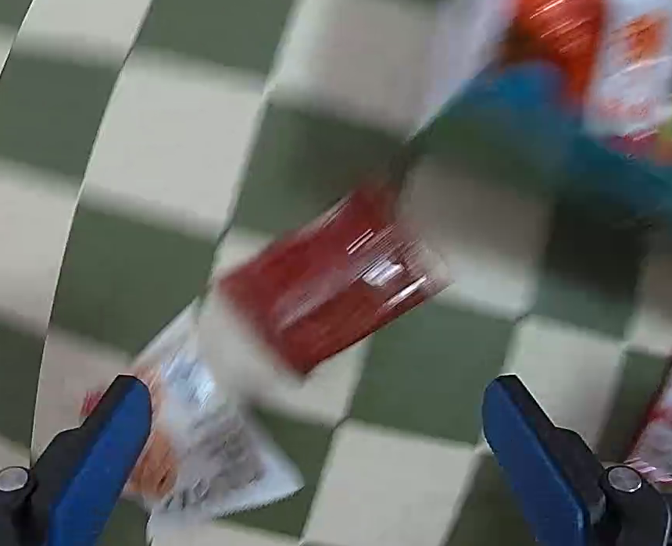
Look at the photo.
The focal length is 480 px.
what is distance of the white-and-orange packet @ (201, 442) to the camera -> 22.5 centimetres
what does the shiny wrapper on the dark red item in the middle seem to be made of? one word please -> plastic
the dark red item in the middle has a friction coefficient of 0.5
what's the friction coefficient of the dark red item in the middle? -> its friction coefficient is 0.5.
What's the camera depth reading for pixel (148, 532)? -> 23.1 centimetres
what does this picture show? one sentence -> a gripper with two blue-padded fingers is over a green and white checked surface with some colourful packets on it.
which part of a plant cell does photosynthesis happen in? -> the chloroplasts
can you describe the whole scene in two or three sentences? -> the camera looks down at a green and white checked cloth with a dark red item in the middle and a white and orange packet at the lower left. a blue container with colourful items in it is at the top right, and part of another red and white item shows at the right edge. two gripper fingers with blue pads reach in from the bottom, and the picture is a bit blurry.
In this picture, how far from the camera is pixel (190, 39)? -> 22.2 centimetres
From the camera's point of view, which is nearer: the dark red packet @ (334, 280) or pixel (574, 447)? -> pixel (574, 447)
